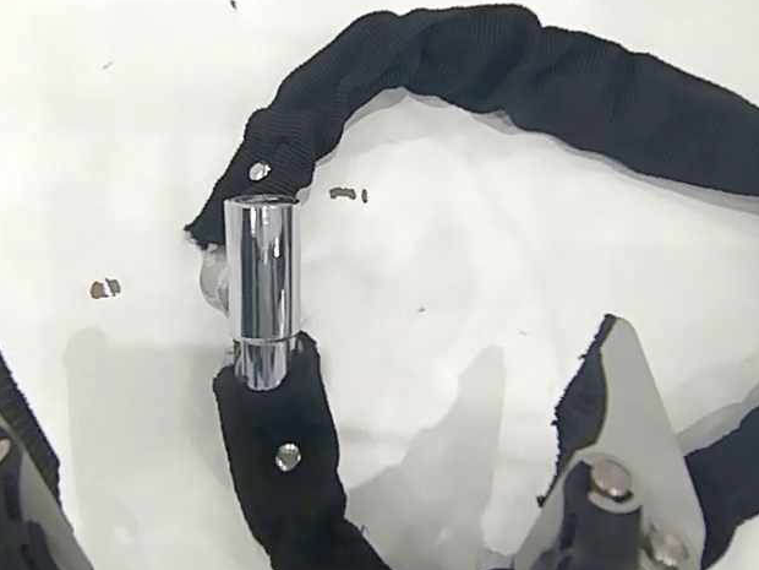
Taking its longest dimension, the chrome cylinder measures about 4.7cm.
The chrome cylinder is approximately 1.7cm in width.
